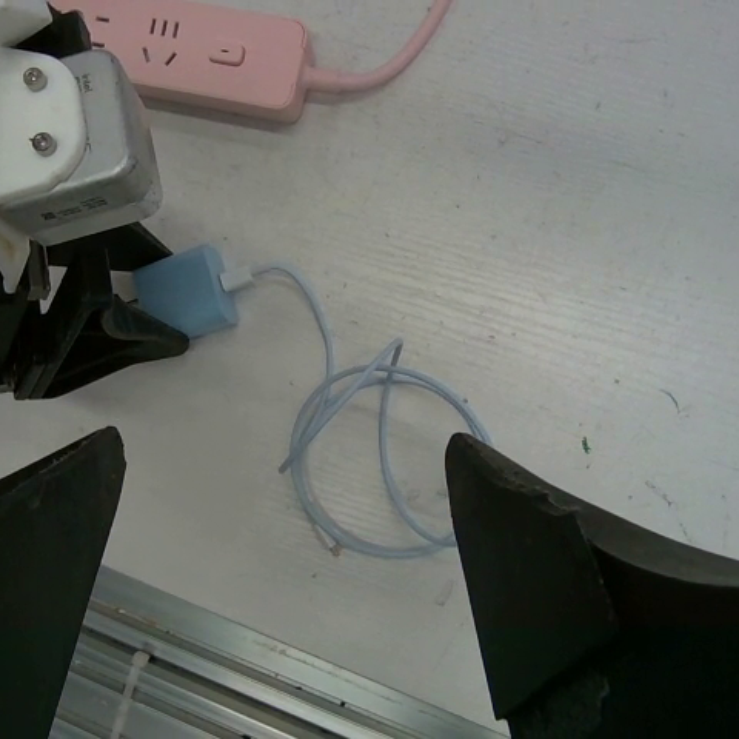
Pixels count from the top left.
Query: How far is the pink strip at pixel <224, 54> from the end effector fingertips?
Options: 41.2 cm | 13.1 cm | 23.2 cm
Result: 23.2 cm
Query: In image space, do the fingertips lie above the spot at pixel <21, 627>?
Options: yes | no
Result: yes
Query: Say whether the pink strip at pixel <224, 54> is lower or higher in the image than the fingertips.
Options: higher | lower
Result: higher
